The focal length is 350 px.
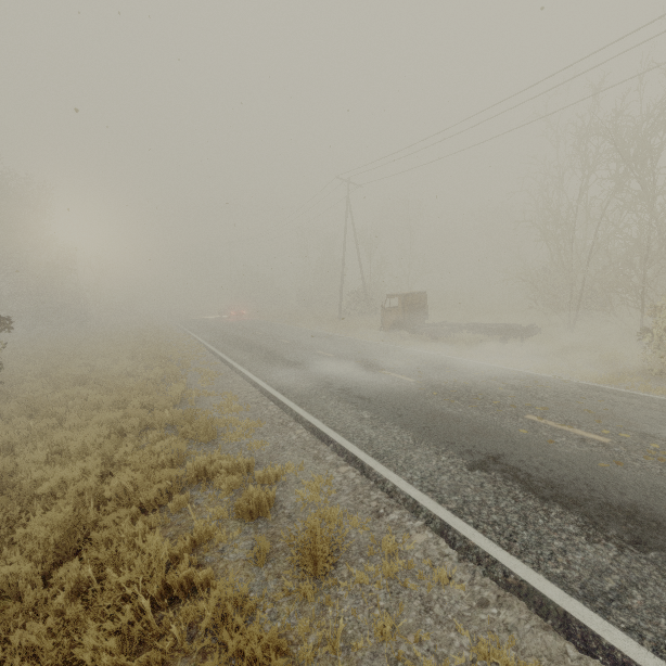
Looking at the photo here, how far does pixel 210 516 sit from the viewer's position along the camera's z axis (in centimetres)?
525

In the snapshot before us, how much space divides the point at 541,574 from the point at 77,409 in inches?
454

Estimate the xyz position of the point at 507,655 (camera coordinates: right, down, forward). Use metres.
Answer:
(1.50, 2.79, 3.04)

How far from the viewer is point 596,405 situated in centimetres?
783

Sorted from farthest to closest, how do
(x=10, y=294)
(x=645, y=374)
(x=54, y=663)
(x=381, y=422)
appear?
(x=10, y=294)
(x=645, y=374)
(x=381, y=422)
(x=54, y=663)

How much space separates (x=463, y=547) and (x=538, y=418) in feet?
13.4

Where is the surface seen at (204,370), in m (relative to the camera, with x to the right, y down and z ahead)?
(-5.36, 1.56, 14.49)

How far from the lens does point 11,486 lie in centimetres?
638

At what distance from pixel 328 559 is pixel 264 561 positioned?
2.60 ft

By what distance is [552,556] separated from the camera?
3886 mm

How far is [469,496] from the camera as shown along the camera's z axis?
16.5ft

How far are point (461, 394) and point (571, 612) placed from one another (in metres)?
5.91

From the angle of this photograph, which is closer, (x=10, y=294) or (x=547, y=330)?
(x=547, y=330)

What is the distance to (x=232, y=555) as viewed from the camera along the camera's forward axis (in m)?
4.45

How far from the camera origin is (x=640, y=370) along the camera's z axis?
10.9 meters

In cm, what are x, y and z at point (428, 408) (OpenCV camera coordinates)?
(227, 178, 823)

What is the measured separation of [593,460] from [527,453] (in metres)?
0.93

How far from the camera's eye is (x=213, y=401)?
10.7 meters

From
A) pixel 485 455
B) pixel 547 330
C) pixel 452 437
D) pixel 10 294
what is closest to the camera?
pixel 485 455

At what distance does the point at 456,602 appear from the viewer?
363 centimetres

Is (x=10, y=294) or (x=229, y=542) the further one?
(x=10, y=294)
